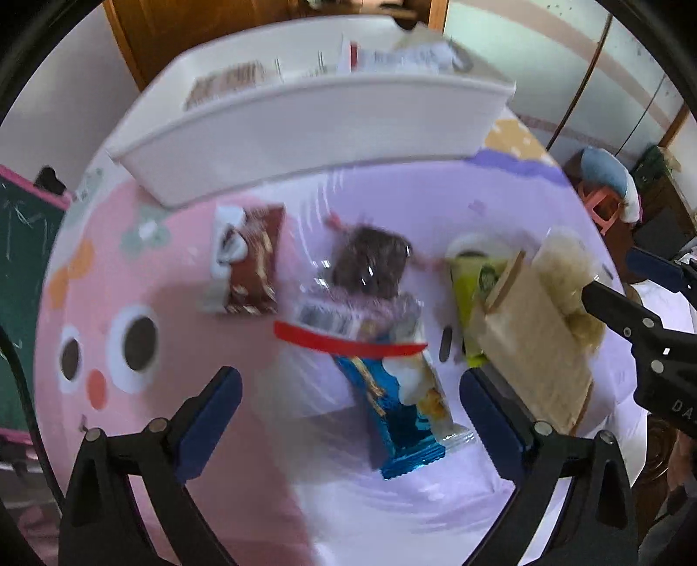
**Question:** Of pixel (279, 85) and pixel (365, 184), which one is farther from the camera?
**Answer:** pixel (365, 184)

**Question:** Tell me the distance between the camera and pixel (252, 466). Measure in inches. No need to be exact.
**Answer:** 5 inches

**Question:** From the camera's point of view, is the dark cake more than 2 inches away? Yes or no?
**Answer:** yes

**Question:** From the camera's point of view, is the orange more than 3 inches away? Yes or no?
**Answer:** This photo doesn't show any orange.

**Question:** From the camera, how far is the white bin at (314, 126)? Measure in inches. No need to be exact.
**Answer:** 6 inches

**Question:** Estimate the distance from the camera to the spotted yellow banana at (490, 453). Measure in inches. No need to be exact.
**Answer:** I can't see the spotted yellow banana here.

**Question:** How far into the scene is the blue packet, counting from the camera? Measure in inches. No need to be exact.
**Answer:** 5 inches

